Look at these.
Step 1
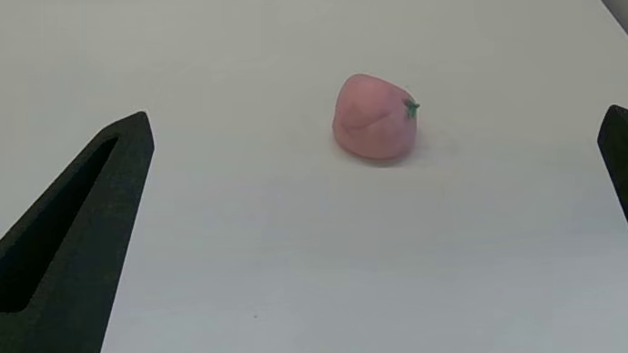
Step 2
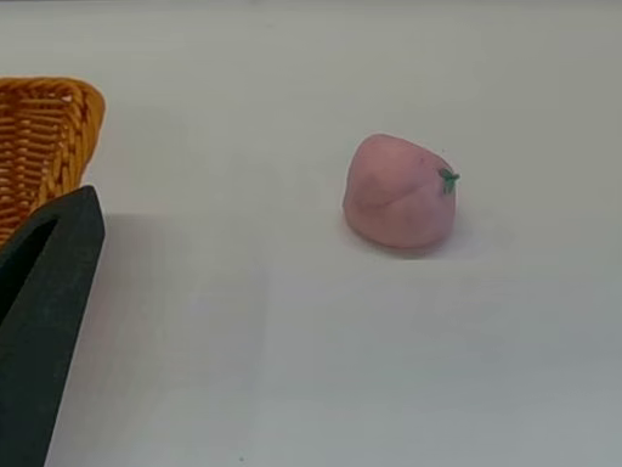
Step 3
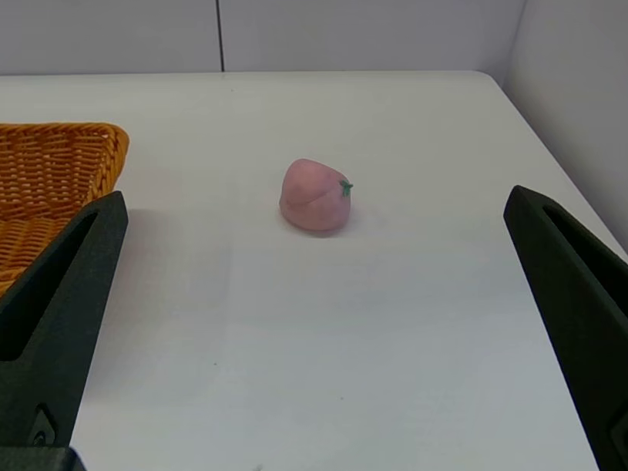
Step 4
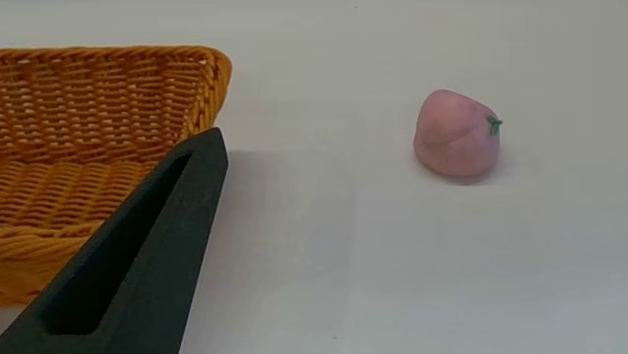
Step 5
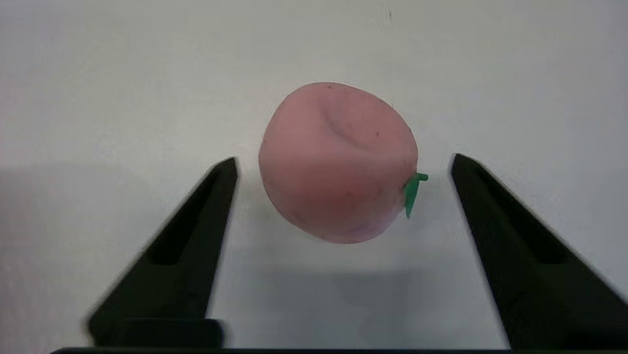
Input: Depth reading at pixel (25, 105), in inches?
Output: 5.4
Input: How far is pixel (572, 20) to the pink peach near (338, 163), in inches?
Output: 6.1
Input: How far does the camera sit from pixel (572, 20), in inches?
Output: 6.2
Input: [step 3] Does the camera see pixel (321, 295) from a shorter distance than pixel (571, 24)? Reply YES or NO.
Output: YES
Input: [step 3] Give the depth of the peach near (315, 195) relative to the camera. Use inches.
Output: 14.8
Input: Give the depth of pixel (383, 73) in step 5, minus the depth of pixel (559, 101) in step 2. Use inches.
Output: -14.0
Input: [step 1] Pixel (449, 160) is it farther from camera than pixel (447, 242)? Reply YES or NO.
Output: YES
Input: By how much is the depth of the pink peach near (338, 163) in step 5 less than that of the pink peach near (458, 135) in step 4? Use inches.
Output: 10.5
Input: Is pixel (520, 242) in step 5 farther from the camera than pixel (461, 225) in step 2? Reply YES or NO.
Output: NO
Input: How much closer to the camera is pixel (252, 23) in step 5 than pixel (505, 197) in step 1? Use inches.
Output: 8.6
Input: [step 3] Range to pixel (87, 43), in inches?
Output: 23.9
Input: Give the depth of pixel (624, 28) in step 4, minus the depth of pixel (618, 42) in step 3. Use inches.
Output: 3.0
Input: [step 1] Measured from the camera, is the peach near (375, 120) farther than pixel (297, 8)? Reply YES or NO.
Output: NO
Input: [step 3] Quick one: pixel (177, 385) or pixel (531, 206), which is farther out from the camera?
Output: pixel (177, 385)
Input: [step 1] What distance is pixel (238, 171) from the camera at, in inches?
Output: 15.5
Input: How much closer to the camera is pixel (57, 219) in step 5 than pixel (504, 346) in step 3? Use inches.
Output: 7.2
